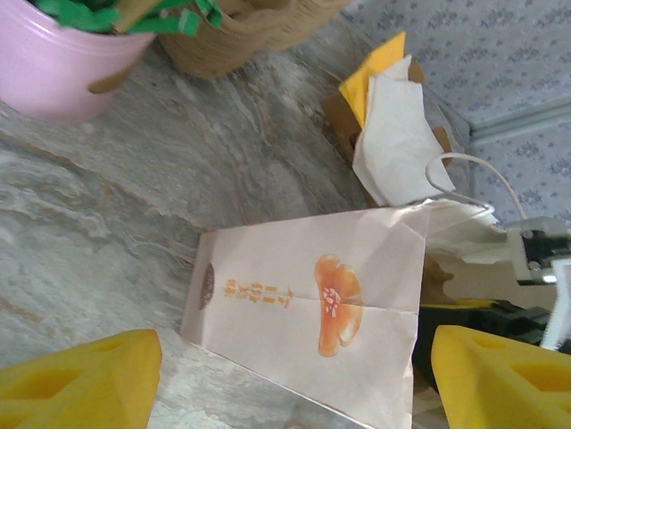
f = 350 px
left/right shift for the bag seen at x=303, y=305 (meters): 0.006 right
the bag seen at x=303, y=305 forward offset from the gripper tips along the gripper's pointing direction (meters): 0.105
